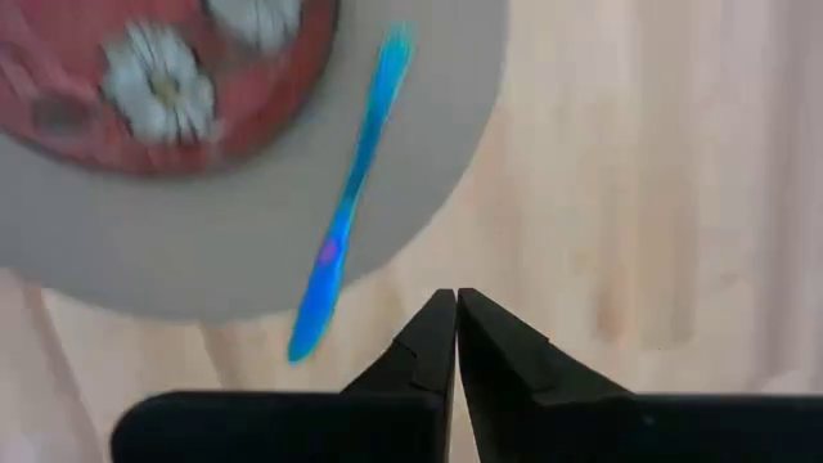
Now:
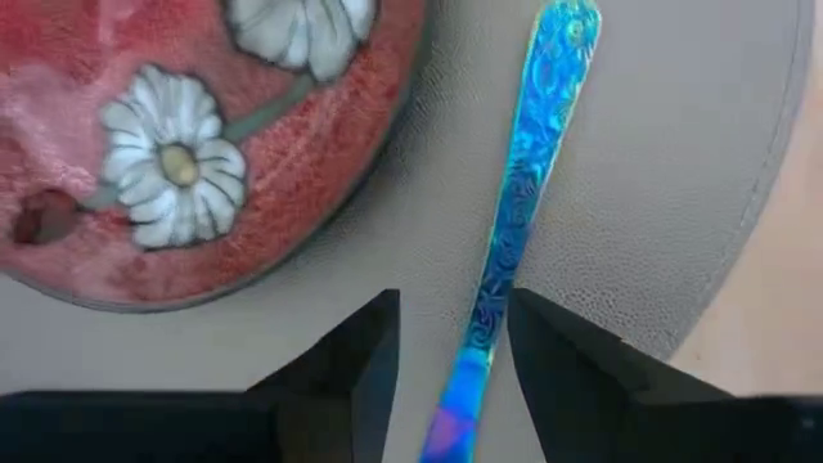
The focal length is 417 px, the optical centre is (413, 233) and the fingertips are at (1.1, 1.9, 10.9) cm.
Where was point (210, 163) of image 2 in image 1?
[190, 90]
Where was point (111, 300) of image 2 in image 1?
[125, 171]
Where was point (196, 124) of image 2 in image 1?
[179, 63]
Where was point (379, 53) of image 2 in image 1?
[303, 42]
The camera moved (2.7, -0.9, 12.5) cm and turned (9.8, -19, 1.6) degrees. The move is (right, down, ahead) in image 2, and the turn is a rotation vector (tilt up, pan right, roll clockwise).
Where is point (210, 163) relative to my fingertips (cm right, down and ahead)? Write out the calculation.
Match in image 1: (190, 90)
Lens distortion: small
Corrected for the turn = (190, 90) rotated by (-9.8, 19, -1.6) degrees = (349, 181)
Disparity in x = 349 - 210 = 139 px
Pixels from centre = 349 - 413 = -64 px
Depth = (focal length × move right - pixels from centre × move ahead) / disparity = (417 × 2.7 - (-64) × 12.5) / 139 = (1125.9 - (-800)) / 139 = 1925.9 / 139 = 13.9 cm
Right of the camera = (x - centre x) × depth / focal length = (210 - 413) × 13.9 / 417 = -6.8 cm
Down from the camera = (y - centre y) × depth / focal length = (163 - 233) × 13.9 / 417 = -2.3 cm
Offset = (right, down, depth) - fingertips = (-6.8, -2.3, 13.9) - (1.1, 1.9, 10.9) = (-7.9, -4.2, 3.0) cm
Between the fingers? no
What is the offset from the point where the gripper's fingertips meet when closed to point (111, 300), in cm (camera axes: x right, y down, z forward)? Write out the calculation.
Match in image 1: (125, 171)
Lens distortion: small
Corrected for the turn = (125, 171) rotated by (-9.8, 19, -1.6) degrees = (298, 252)
Disparity in x = 298 - 111 = 187 px
Pixels from centre = 298 - 413 = -115 px
Depth = (focal length × move right - pixels from centre × move ahead) / disparity = (417 × 2.7 - (-115) × 12.5) / 187 = (1125.9 - (-1437.5)) / 187 = 2563.4 / 187 = 13.7 cm
Right of the camera ≈ -10.1 cm
Down from the camera ≈ 2.2 cm
Offset = (right, down, depth) - fingertips = (-10.1, 2.2, 13.7) - (1.1, 1.9, 10.9) = (-11.2, 0.3, 2.8) cm
Between the fingers? no
